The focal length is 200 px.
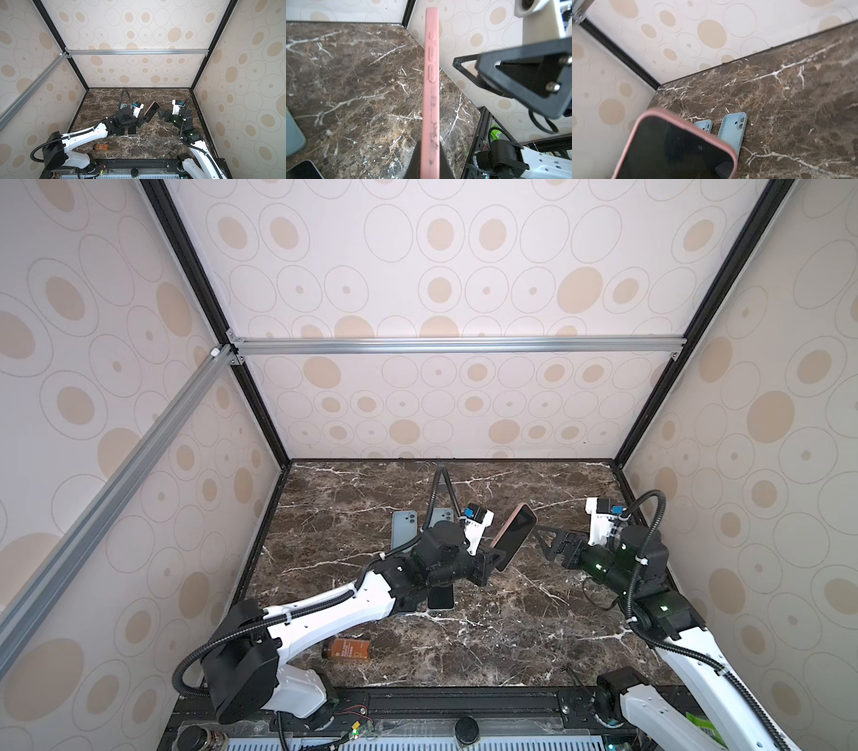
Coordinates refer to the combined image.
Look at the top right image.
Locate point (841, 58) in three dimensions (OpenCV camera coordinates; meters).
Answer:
(0.277, -0.061, 0.423)

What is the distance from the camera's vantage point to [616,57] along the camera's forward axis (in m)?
0.879

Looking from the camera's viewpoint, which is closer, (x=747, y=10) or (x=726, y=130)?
(x=726, y=130)

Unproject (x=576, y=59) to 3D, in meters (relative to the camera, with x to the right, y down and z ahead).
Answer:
(-0.526, -0.104, 0.775)

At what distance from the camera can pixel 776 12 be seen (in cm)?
55.6

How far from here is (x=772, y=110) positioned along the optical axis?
450 mm

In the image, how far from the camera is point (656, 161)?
0.425 feet

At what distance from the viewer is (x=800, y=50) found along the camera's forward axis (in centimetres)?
51.4

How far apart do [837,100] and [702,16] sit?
17.94 inches

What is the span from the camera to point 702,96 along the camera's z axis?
26.27 inches

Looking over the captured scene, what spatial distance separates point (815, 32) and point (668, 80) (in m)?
0.655

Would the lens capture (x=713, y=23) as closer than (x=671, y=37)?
Yes

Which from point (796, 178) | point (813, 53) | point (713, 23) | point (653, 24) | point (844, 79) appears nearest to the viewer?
point (796, 178)

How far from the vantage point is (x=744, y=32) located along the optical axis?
0.635 m

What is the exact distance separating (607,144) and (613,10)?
1.580ft

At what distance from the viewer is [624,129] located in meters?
0.851

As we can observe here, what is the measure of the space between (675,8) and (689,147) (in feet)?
1.991

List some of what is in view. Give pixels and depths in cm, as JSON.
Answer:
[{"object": "phone", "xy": [672, 178], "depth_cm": 12.9}]
